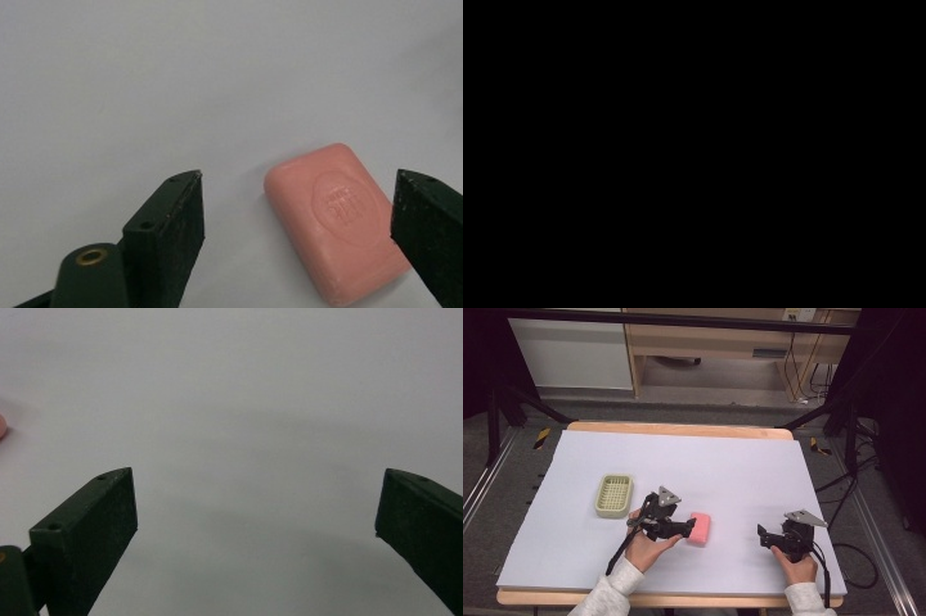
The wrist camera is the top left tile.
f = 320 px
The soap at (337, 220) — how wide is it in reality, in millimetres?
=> 54mm
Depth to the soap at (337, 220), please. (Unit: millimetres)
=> 153mm
